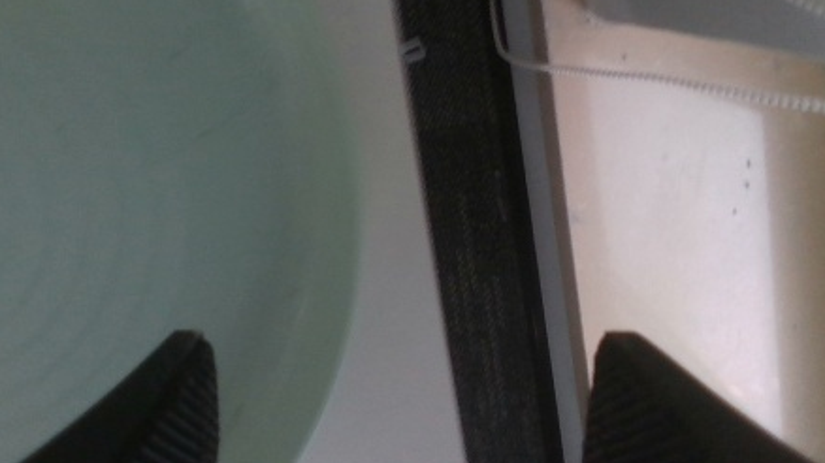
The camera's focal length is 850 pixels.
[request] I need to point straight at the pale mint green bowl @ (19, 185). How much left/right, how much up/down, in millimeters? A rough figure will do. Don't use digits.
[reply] seventy-six millimetres left / six millimetres up
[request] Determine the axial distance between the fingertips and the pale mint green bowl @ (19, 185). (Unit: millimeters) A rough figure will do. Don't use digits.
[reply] sixty-two millimetres
